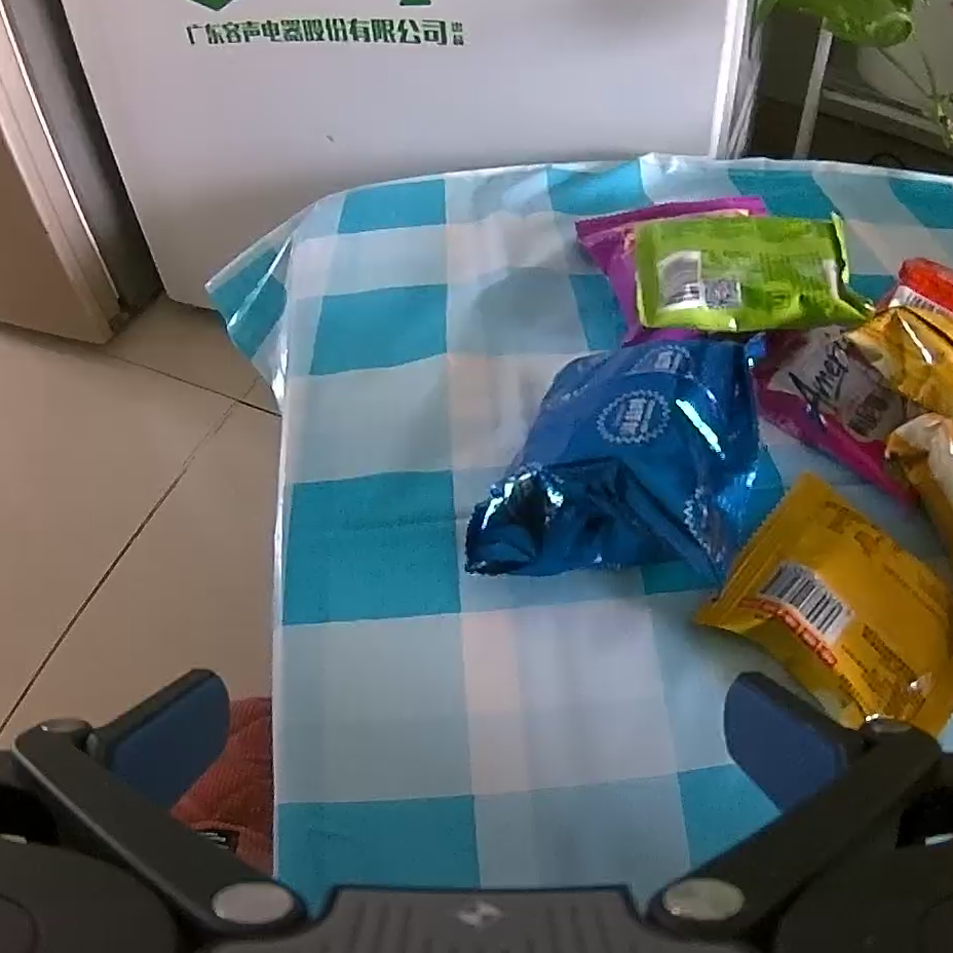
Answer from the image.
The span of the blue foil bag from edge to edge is 6.7 centimetres.
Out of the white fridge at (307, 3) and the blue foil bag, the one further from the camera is the white fridge.
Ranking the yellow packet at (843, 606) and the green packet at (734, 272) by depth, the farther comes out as the green packet.
